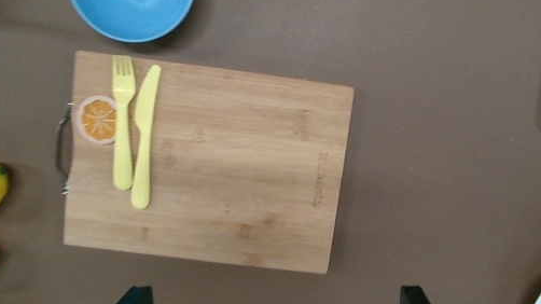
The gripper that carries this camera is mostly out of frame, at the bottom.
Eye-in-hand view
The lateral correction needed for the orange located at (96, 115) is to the left.
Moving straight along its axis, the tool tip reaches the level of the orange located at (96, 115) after 33.2 centimetres.
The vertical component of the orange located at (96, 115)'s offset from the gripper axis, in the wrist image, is 5.8 centimetres up.
